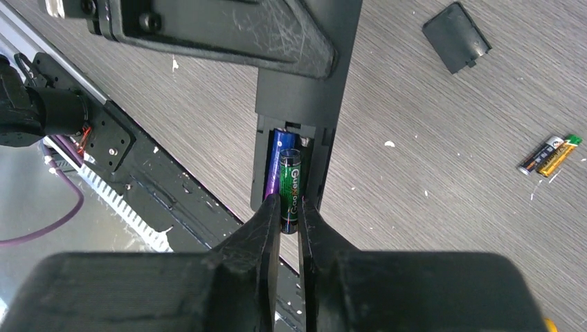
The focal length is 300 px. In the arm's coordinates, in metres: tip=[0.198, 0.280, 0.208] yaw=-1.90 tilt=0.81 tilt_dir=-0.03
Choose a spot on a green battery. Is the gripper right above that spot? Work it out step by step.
Green battery: pixel (290, 155)
Spot straight below the gripper: (289, 200)
Error right in the picture ~ 0.006 m
Error up in the picture ~ 0.024 m
Picture right, in the arm's axes = (cos(yaw), sin(yaw)) = (cos(-1.90), sin(-1.90)) = (-0.323, -0.946)
Picture up, in the arm's axes = (-sin(yaw), cos(yaw)) = (0.946, -0.323)
Move = error right * picture right + error up * picture up = 0.006 * (-0.323, -0.946) + 0.024 * (0.946, -0.323) = (0.021, -0.013) m
Target = tip + move = (0.198, 0.280) + (0.021, -0.013) = (0.219, 0.267) m
Length of the move = sqrt(0.021**2 + (-0.013)**2) = 0.025 m
Lined up (within 0.02 m)? 0.025 >= 0.02, so no
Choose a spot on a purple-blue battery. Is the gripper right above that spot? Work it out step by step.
Purple-blue battery: pixel (284, 138)
Spot straight below the gripper: (289, 200)
Error right in the picture ~ 0.001 m
Error up in the picture ~ 0.031 m
Picture right, in the arm's axes = (cos(yaw), sin(yaw)) = (cos(-1.90), sin(-1.90)) = (-0.323, -0.946)
Picture up, in the arm's axes = (-sin(yaw), cos(yaw)) = (0.946, -0.323)
Move = error right * picture right + error up * picture up = 0.001 * (-0.323, -0.946) + 0.031 * (0.946, -0.323) = (0.029, -0.011) m
Target = tip + move = (0.198, 0.280) + (0.029, -0.011) = (0.227, 0.269) m
Length of the move = sqrt(0.029**2 + (-0.011)**2) = 0.031 m
Lined up (within 0.02 m)? 0.031 >= 0.02, so no
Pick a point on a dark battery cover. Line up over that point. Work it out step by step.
Dark battery cover: pixel (451, 31)
Spot straight below the gripper: (289, 200)
Error right in the picture ~ 0.101 m
Error up in the picture ~ 0.131 m
Picture right, in the arm's axes = (cos(yaw), sin(yaw)) = (cos(-1.90), sin(-1.90)) = (-0.323, -0.946)
Picture up, in the arm's axes = (-sin(yaw), cos(yaw)) = (0.946, -0.323)
Move = error right * picture right + error up * picture up = 0.101 * (-0.323, -0.946) + 0.131 * (0.946, -0.323) = (0.091, -0.138) m
Target = tip + move = (0.198, 0.280) + (0.091, -0.138) = (0.289, 0.142) m
Length of the move = sqrt(0.091**2 + (-0.138)**2) = 0.165 m
Lined up before the move (within 0.02 m)? 0.165 >= 0.02, so no
